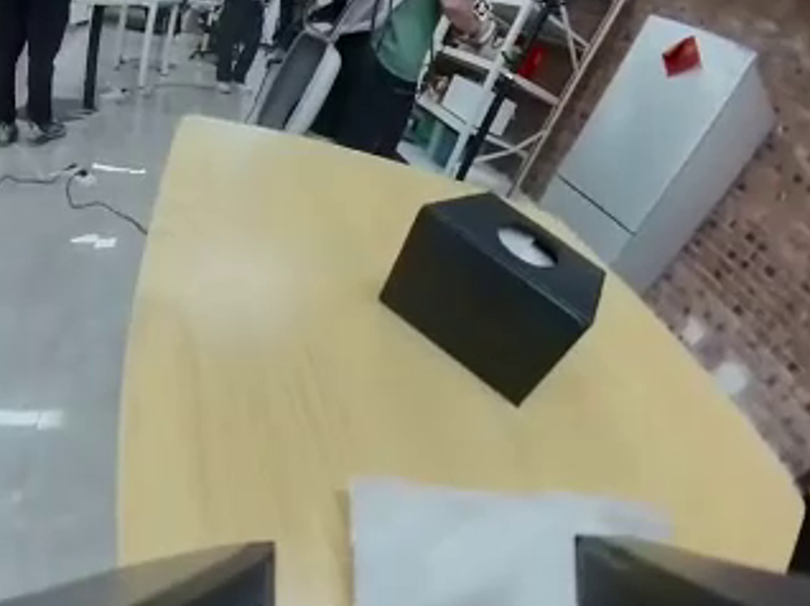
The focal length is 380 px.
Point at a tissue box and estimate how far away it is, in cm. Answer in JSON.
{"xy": [503, 314], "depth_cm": 21.6}
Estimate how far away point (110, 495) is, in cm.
66.0
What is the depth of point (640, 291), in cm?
181.5
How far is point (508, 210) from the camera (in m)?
0.28
